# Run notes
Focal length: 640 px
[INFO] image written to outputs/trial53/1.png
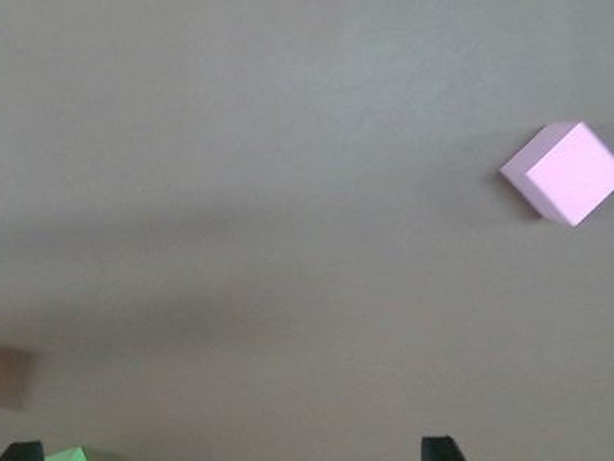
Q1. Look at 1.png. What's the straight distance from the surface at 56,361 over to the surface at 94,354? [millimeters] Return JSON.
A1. {"value_mm": 37}

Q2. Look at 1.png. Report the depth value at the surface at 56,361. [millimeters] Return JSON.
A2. {"value_mm": 595}

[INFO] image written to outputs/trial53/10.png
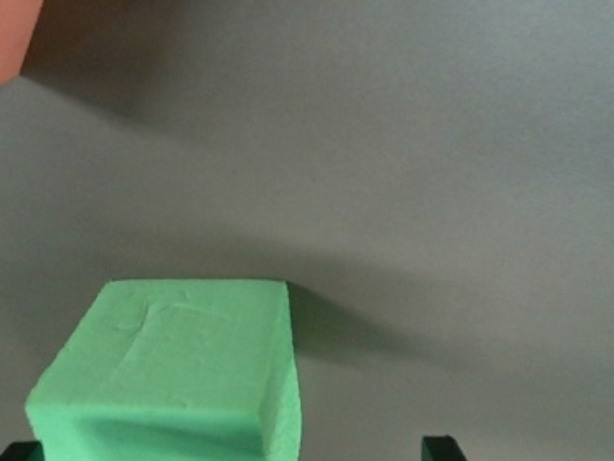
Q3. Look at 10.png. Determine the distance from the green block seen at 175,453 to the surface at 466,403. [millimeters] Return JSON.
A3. {"value_mm": 105}

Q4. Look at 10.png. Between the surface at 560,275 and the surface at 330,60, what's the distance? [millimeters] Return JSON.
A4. {"value_mm": 93}

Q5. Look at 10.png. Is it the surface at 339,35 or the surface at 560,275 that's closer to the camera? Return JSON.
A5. {"value": "surface at 339,35"}

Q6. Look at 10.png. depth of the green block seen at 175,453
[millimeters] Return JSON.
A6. {"value_mm": 154}

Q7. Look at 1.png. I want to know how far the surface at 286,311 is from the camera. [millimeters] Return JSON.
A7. {"value_mm": 594}

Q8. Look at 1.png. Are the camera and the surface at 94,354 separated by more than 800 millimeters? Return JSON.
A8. {"value": false}

